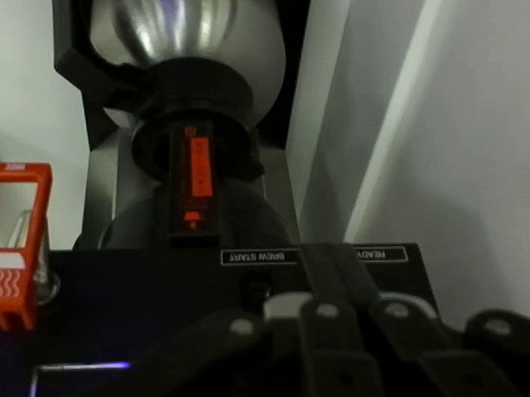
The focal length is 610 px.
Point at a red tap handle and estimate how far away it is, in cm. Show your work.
Position in the image: (12, 264)
Edges: (15, 163), (15, 328)
Size in the image = 328 - 163 = 165 px
True size ≈ 6.6 cm
Depth = focal length * true size / size in the image = 610 * 6.6 / 165 = 24.4 cm
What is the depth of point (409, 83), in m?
0.470
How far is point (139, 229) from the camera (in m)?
0.360
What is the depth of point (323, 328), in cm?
12.2
